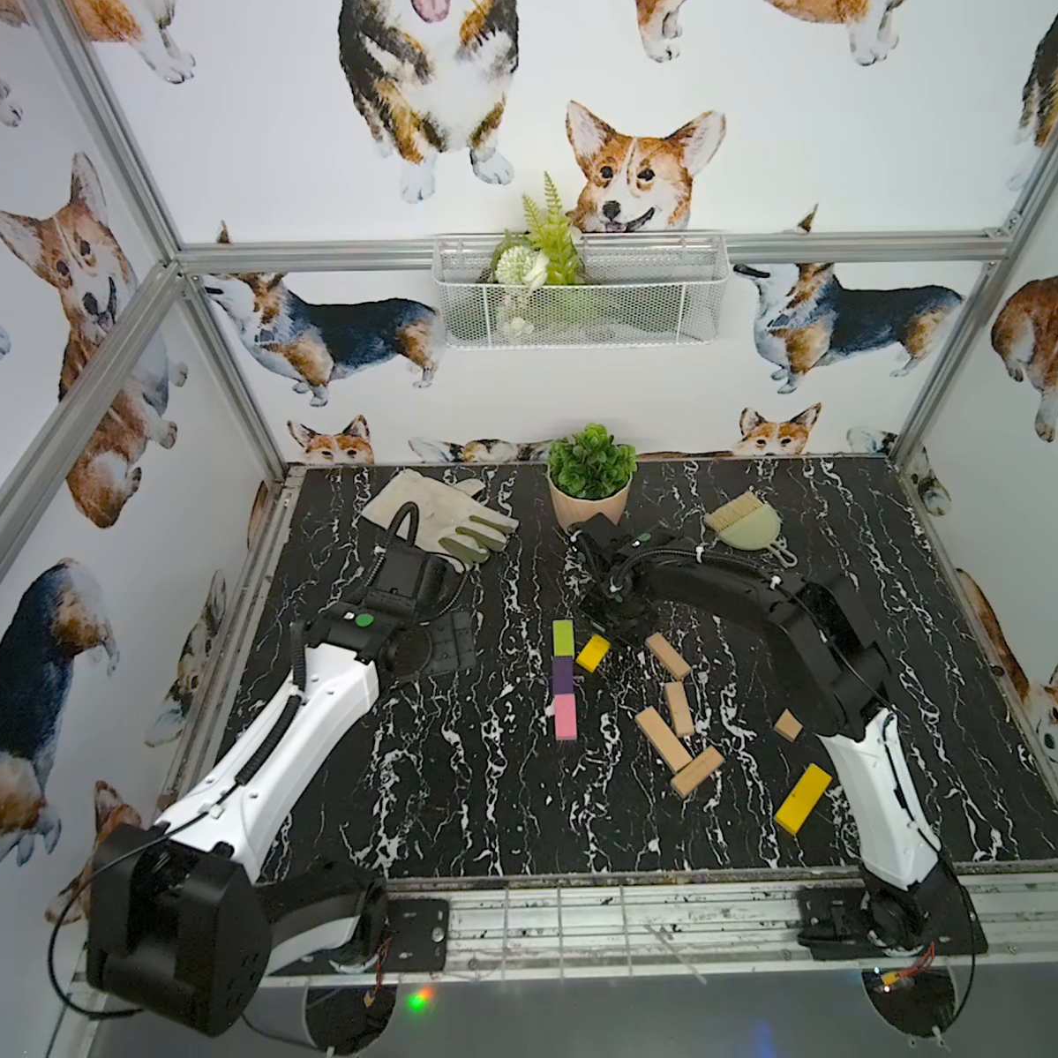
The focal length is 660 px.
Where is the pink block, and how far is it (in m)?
(565, 710), 0.921 m
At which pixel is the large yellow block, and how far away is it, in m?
(811, 785), 0.857 m
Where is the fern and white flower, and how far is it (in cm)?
(544, 252), 83.4 cm
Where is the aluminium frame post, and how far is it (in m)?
(61, 19), 0.714 m
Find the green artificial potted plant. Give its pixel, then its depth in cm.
(592, 463), 102.8 cm
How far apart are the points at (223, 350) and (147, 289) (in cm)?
17.2
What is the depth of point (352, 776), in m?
0.87
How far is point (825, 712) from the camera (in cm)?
57.1
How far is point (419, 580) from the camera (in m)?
0.66
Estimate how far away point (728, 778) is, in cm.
87.2
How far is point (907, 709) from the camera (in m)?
0.94
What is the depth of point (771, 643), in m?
0.57
